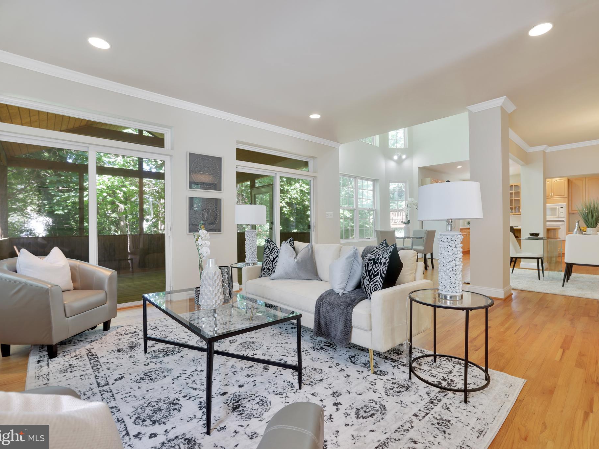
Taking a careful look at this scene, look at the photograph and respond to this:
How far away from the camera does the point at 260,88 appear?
3.83 m

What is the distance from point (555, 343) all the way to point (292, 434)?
2.94 m

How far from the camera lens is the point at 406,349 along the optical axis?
92.1 inches

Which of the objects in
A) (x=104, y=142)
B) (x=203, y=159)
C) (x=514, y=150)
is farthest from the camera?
(x=514, y=150)

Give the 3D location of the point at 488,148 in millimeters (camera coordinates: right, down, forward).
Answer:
(2535, -1020, 4101)

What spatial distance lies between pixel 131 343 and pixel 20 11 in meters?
2.77

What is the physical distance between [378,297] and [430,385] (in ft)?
2.05

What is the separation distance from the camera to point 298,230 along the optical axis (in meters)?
5.87

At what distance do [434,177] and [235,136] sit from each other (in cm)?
668

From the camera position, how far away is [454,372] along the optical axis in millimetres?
2132

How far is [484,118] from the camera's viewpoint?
417 cm

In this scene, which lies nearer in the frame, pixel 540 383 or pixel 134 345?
pixel 540 383

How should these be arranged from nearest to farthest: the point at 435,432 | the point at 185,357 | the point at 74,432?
1. the point at 74,432
2. the point at 435,432
3. the point at 185,357

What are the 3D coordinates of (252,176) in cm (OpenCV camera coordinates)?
(-76, -80, 524)

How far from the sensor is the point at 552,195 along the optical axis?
880 cm

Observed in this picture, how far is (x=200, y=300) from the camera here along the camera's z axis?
7.31 feet

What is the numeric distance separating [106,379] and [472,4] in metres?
3.70

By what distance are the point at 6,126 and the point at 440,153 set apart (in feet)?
26.5

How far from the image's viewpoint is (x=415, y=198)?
26.8 ft

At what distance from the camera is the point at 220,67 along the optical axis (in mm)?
3341

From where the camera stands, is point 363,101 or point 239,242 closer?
point 363,101

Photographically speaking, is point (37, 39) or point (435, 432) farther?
point (37, 39)

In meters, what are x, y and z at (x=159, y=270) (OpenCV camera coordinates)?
(-1.81, 0.59, 4.16)
